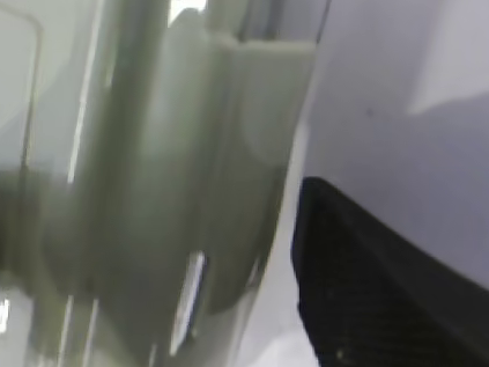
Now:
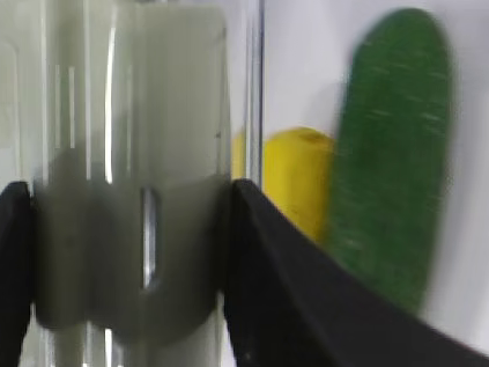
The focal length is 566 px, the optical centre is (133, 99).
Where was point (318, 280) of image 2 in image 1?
on the gripper
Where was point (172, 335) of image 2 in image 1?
moved
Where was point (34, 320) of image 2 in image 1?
on the gripper
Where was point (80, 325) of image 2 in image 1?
moved
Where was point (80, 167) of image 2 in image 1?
moved
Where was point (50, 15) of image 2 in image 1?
moved
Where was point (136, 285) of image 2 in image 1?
moved
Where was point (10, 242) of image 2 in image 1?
on the gripper
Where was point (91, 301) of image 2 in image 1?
moved
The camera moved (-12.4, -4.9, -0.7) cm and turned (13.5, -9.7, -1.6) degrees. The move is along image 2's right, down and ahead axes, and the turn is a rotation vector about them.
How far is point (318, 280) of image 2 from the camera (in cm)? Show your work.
Same point in image 1: it moves with the camera, so can't triangulate
Estimated depth ≈ 8.1 cm
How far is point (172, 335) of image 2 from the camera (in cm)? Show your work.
Same point in image 1: it moved, so can't triangulate
Estimated depth ≈ 9.5 cm
